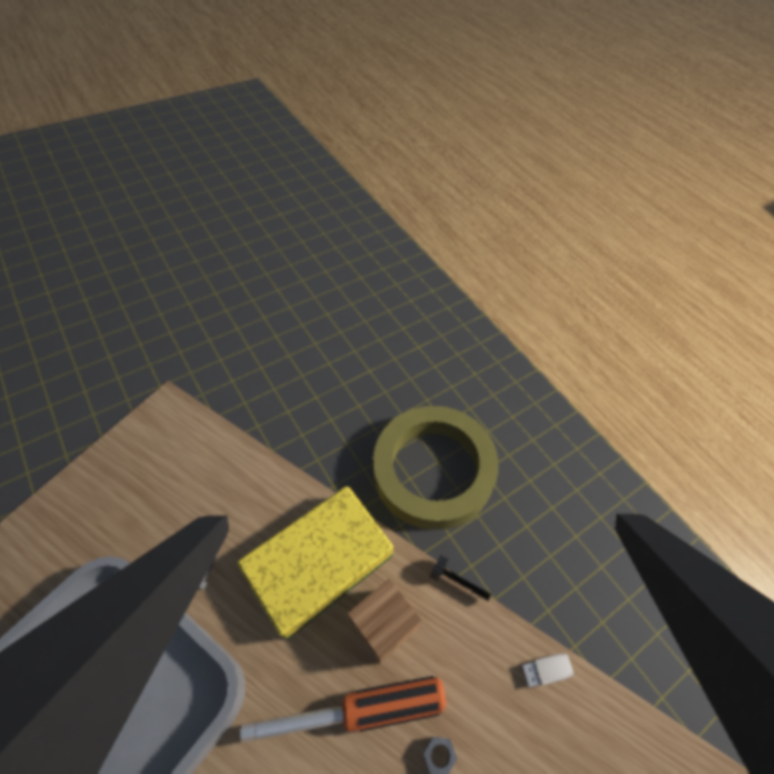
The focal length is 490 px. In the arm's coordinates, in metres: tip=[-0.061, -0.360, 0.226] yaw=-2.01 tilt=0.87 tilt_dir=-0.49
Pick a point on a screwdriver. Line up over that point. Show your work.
Screwdriver: at (362, 710)
Where the gripper would land if lowered vertically: (396, 655)
Error right in the image ≈ -0.022 m
Error up in the image ≈ -0.033 m
Image right, in the arm's axes = (cos(yaw), sin(yaw)) = (cos(-2.01), sin(-2.01)) = (-0.425, -0.905)
Image up, in the arm's axes = (-sin(yaw), cos(yaw)) = (0.905, -0.425)
Move = error right * image right + error up * image up = -0.022 * (-0.425, -0.905) + (-0.033) * (0.905, -0.425) = (-0.021, 0.034) m
Target = tip + move = (-0.061, -0.360) + (-0.021, 0.034) = (-0.082, -0.326) m
Length of the move = sqrt((-0.021)^2 + 0.034^2) = 0.040 m
Lined up before moving (within 0.02 m)? 0.040 >= 0.02, so no
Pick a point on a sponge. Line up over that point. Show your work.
Sponge: at (315, 561)
Where the gripper would land if lowered vertically: (396, 655)
Error right in the image ≈ -0.063 m
Error up in the image ≈ 0.059 m
Image right, in the arm's axes = (cos(yaw), sin(yaw)) = (cos(-2.01), sin(-2.01)) = (-0.425, -0.905)
Image up, in the arm's axes = (-sin(yaw), cos(yaw)) = (0.905, -0.425)
Move = error right * image right + error up * image up = -0.063 * (-0.425, -0.905) + 0.059 * (0.905, -0.425) = (0.080, 0.032) m
Target = tip + move = (-0.061, -0.360) + (0.080, 0.032) = (0.019, -0.328) m
Length of the move = sqrt(0.080^2 + 0.032^2) = 0.086 m
Lined up before moving (within 0.02 m)? 0.086 >= 0.02, so no
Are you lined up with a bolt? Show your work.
Bolt: at (458, 579)
Where the gripper would land if lowered vertically: (396, 655)
Error right in the image ≈ 0.047 m
Error up in the image ≈ 0.051 m
Image right, in the arm's axes = (cos(yaw), sin(yaw)) = (cos(-2.01), sin(-2.01)) = (-0.425, -0.905)
Image up, in the arm's axes = (-sin(yaw), cos(yaw)) = (0.905, -0.425)
Move = error right * image right + error up * image up = 0.047 * (-0.425, -0.905) + 0.051 * (0.905, -0.425) = (0.026, -0.064) m
Target = tip + move = (-0.061, -0.360) + (0.026, -0.064) = (-0.035, -0.424) m
Length of the move = sqrt(0.026^2 + (-0.064)^2) = 0.069 m
Lined up (within 0.02 m)? 0.069 >= 0.02, so no
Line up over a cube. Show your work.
Cube: at (384, 620)
Where the gripper would land if lowered vertically: (396, 655)
Error right in the image ≈ -0.009 m
Error up in the image ≈ 0.018 m
Image right, in the arm's axes = (cos(yaw), sin(yaw)) = (cos(-2.01), sin(-2.01)) = (-0.425, -0.905)
Image up, in the arm's axes = (-sin(yaw), cos(yaw)) = (0.905, -0.425)
Move = error right * image right + error up * image up = -0.009 * (-0.425, -0.905) + 0.018 * (0.905, -0.425) = (0.020, 0.000) m
Target = tip + move = (-0.061, -0.360) + (0.020, 0.000) = (-0.041, -0.360) m
Length of the move = sqrt(0.020^2 + 0.000^2) = 0.02000 m
Lined up before moving (within 0.02 m)? 0.02000 >= 0.02, so no
